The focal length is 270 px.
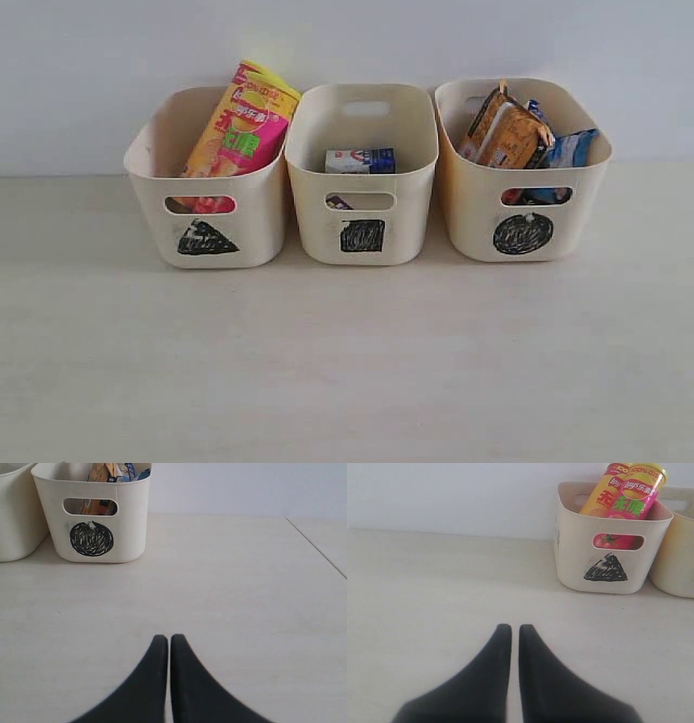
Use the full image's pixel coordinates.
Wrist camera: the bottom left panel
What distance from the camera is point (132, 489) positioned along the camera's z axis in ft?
1.293

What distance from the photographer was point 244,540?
58.7 centimetres

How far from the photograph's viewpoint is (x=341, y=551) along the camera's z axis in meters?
0.572

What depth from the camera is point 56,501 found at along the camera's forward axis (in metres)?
0.388

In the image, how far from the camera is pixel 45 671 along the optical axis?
29.6 centimetres

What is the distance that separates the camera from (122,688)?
0.246 ft

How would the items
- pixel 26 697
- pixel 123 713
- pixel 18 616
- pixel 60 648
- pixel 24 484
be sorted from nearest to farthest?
pixel 123 713 < pixel 26 697 < pixel 60 648 < pixel 18 616 < pixel 24 484

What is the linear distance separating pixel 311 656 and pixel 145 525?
0.321 metres

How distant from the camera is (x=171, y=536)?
22.86 inches

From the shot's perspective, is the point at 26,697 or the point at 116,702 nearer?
the point at 116,702

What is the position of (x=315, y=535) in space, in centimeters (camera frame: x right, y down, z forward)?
(33.3, -10.6, 62.7)

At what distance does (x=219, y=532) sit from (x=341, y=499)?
1.126 feet

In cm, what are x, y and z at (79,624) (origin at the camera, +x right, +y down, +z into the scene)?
(-12.3, 5.7, 35.5)

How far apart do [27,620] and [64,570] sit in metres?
0.121

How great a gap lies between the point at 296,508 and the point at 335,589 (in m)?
0.310

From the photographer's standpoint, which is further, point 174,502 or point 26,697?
point 174,502

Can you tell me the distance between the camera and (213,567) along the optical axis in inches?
19.22

